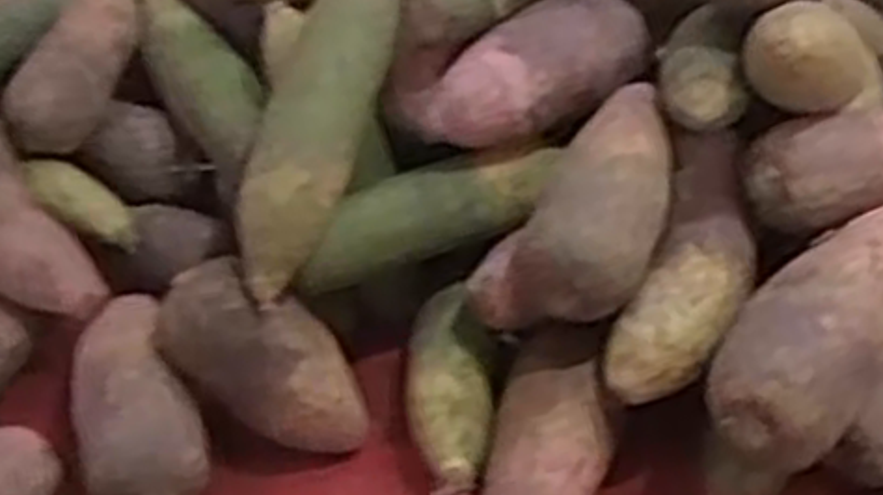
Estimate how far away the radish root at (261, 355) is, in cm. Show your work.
Edge pixels: (171, 281), (364, 442)
Actual span ≈ 14.3 cm
Apparent span = √((364 - 171)² + (442 - 281)²) = 251 px
Focal length ≈ 1360 px
Depth = focal length · actual span / apparent span = 1360 · 14.3 / 251 = 77.5 cm
